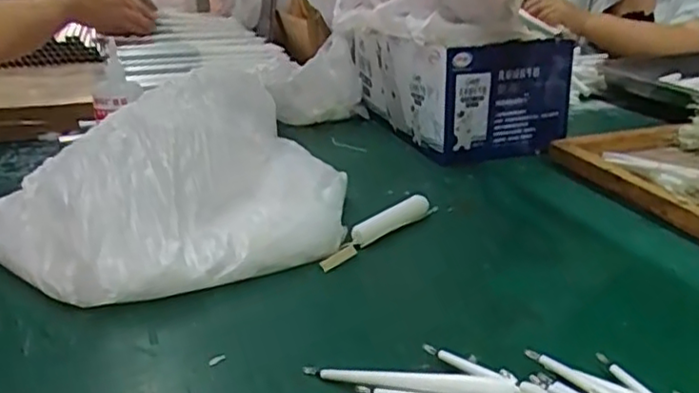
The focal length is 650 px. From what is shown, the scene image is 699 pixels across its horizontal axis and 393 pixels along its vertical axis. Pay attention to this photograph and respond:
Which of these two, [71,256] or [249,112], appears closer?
[71,256]

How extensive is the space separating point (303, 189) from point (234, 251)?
0.332 feet

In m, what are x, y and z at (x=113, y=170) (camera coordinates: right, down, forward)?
(-0.180, -0.020, 0.500)

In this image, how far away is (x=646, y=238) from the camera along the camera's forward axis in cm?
55.5

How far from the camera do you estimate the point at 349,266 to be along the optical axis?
512mm

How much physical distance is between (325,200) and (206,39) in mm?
713

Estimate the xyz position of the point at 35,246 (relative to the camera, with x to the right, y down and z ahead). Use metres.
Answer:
(-0.235, 0.038, 0.491)

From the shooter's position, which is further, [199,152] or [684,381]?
[199,152]

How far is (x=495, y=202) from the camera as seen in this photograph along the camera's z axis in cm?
64.2

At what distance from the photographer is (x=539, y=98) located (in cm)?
73.5

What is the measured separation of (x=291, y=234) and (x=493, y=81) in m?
0.325

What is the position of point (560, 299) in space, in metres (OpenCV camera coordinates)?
(0.151, 0.073, 0.468)

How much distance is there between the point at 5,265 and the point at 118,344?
0.161 metres

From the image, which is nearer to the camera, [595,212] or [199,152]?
[199,152]

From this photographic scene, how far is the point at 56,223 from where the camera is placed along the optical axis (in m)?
0.479

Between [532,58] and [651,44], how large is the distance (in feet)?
2.396

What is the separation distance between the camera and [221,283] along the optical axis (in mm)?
479

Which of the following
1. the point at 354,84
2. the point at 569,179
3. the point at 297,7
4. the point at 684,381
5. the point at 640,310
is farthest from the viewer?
the point at 297,7

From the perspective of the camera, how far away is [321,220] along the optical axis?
20.88 inches

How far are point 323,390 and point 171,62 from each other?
78.7 cm

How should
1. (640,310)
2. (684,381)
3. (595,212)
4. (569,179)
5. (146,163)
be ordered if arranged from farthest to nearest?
1. (569,179)
2. (595,212)
3. (146,163)
4. (640,310)
5. (684,381)

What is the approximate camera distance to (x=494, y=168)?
73.1cm

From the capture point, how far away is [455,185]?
690mm
